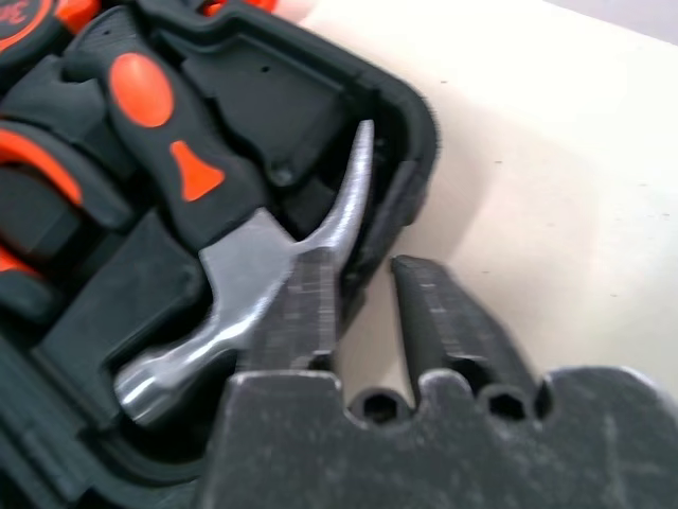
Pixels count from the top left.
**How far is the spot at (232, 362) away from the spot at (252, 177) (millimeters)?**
56 mm

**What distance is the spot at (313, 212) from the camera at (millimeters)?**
That's 129 mm.

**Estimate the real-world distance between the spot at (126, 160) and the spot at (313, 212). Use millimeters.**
Close to 71 mm.

